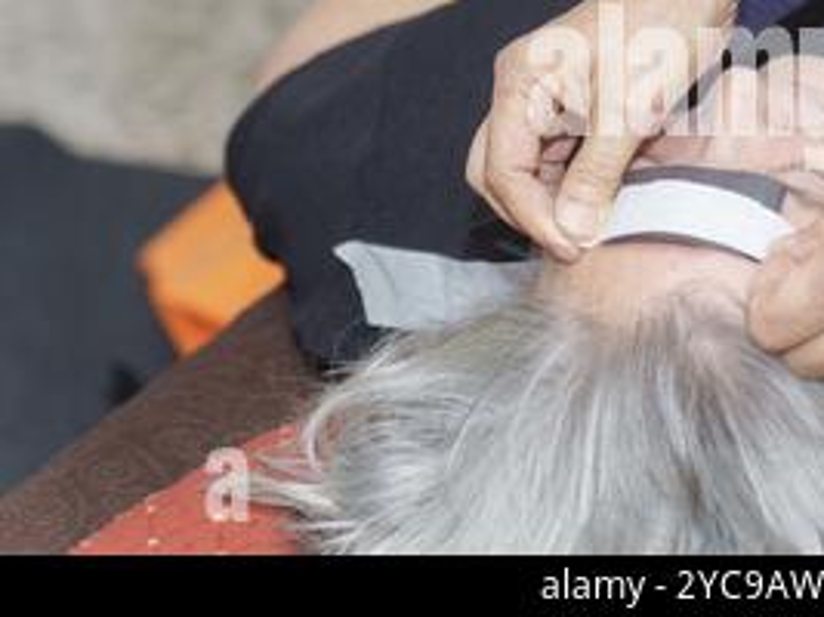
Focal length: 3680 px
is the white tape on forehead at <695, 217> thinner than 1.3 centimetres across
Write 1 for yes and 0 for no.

0

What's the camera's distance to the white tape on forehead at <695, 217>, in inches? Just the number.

62.7

